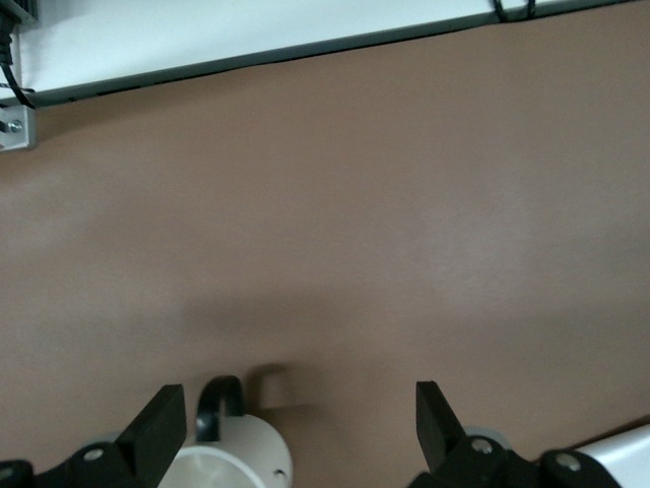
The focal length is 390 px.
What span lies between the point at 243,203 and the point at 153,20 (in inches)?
8.01

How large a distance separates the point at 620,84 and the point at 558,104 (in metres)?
0.055

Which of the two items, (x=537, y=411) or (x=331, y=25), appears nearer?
(x=537, y=411)

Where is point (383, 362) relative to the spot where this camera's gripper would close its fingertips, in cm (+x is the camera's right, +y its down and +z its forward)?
(5.7, 3.7, 16.0)

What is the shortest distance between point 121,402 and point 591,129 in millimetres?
467

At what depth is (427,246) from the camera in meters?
0.332

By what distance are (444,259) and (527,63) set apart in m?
0.191

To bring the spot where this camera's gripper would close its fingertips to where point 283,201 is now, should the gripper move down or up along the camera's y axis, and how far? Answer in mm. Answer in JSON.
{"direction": "up", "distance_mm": 98}

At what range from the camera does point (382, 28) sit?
357 mm

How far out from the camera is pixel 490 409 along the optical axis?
0.313 meters

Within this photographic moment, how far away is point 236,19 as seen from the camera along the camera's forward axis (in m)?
0.369

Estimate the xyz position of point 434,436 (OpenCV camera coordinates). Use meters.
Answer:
(0.033, 0.060, 0.122)

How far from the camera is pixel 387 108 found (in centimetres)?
34.9

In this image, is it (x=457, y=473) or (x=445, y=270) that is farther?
(x=445, y=270)

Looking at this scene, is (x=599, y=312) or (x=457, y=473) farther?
(x=599, y=312)

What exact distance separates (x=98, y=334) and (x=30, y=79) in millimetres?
253

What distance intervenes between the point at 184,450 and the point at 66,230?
9.23 inches

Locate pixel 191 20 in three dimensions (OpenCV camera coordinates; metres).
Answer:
(-0.130, -0.215, 0.372)

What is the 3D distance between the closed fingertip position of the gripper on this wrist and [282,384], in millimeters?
176

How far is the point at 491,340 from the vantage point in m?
0.319

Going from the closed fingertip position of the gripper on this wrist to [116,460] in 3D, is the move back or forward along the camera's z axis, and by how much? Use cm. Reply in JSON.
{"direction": "back", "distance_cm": 6.2}

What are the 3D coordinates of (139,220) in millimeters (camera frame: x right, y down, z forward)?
(-170, -23, 353)

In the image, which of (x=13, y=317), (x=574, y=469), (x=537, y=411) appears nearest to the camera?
(x=574, y=469)

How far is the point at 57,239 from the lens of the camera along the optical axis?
1.172ft

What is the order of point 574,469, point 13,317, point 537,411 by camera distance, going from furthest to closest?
1. point 13,317
2. point 537,411
3. point 574,469

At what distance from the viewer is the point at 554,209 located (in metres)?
0.328

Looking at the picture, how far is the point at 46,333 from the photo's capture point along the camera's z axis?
1.141ft
